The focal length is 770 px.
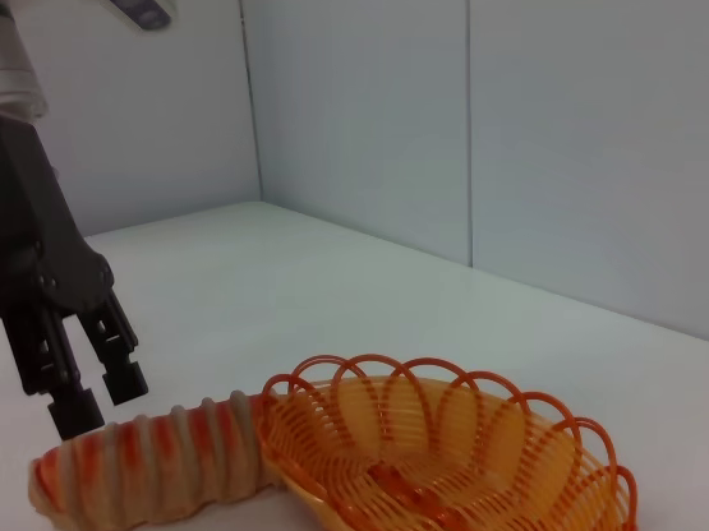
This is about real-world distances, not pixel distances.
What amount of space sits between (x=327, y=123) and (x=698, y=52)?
0.468 meters

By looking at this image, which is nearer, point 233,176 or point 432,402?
point 432,402

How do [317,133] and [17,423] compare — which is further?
[317,133]

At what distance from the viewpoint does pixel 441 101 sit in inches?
28.22

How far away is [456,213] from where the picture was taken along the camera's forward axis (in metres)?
0.736

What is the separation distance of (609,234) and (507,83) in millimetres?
153

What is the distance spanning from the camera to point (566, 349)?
549mm

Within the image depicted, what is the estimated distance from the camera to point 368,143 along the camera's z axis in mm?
832

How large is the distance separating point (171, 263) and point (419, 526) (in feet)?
1.707

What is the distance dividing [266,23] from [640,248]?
1.885 ft

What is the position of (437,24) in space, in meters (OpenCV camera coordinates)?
(0.075, -0.216, 0.695)

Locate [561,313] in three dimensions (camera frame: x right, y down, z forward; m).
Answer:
(0.164, 0.038, 0.613)

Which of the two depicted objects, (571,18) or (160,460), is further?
(571,18)

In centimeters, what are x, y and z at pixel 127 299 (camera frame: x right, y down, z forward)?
(-21.0, 3.1, 72.2)

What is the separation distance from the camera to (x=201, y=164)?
1023mm

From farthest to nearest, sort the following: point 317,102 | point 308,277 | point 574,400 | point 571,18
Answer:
point 317,102 → point 308,277 → point 571,18 → point 574,400

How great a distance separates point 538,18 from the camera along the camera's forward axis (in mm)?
599

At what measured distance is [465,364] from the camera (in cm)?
53.9

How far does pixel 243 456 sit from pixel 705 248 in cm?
34.2

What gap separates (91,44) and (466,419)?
706mm

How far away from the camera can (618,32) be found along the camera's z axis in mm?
543

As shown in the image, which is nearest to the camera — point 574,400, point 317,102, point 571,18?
point 574,400

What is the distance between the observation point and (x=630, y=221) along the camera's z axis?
1.879ft
